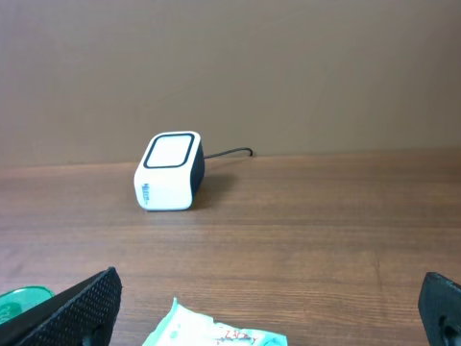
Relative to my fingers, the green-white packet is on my left.
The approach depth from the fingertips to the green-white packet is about 108 millimeters.
